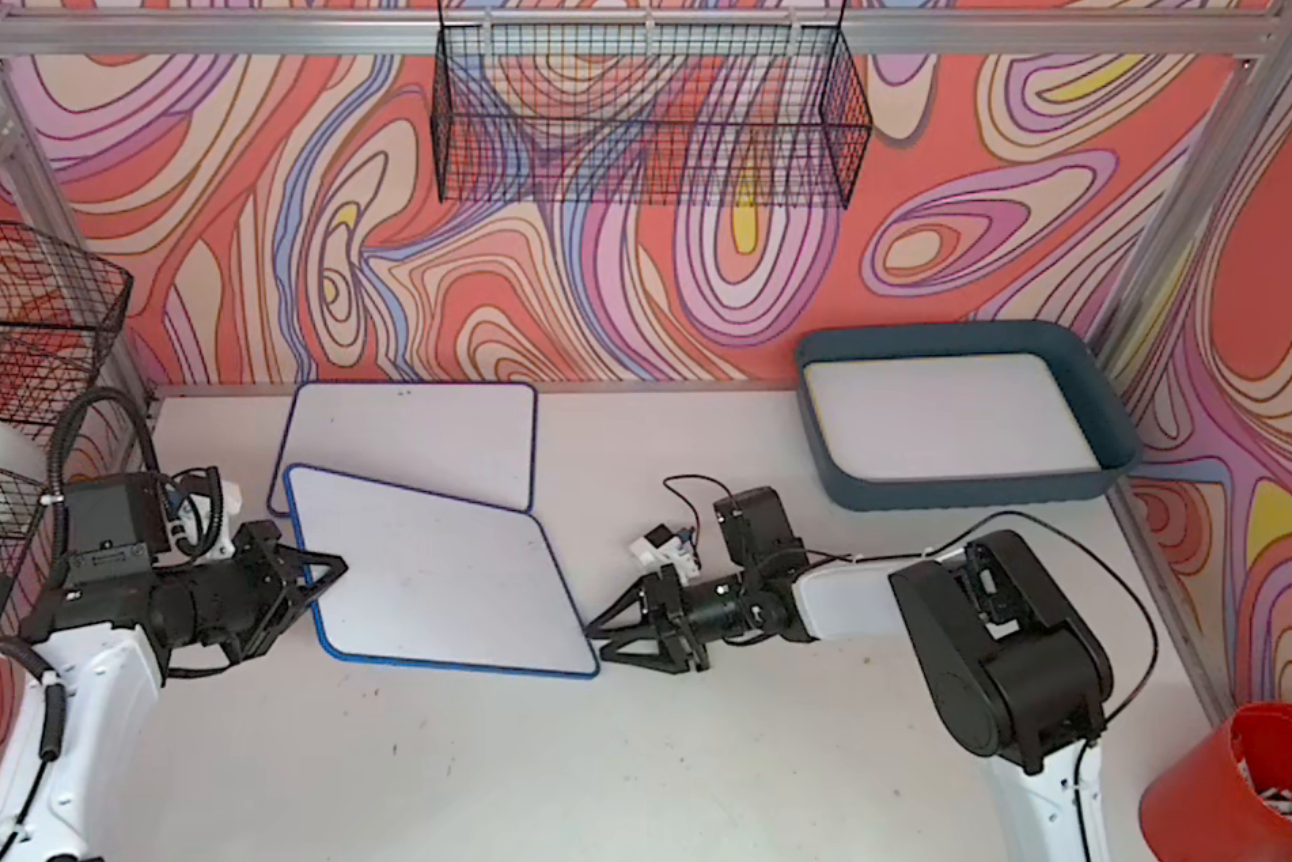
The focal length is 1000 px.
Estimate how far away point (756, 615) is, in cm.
87.3
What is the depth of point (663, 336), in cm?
122.0
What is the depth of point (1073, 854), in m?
0.625
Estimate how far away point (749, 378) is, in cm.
125.9
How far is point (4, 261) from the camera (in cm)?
96.0
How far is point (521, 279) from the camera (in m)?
1.152
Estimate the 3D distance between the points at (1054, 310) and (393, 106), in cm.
80.5
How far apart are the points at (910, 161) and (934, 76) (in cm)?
8.5
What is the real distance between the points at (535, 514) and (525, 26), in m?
0.488
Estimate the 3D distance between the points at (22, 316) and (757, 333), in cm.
81.2
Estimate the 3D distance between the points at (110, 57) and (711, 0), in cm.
56.9
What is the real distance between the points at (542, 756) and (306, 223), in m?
0.620
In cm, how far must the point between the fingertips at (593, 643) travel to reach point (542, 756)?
11.8
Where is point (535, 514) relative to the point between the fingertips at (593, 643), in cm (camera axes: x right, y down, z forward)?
-6.0, -12.3, 12.1
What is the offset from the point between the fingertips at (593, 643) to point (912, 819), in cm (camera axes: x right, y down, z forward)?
28.6, 14.5, -7.8
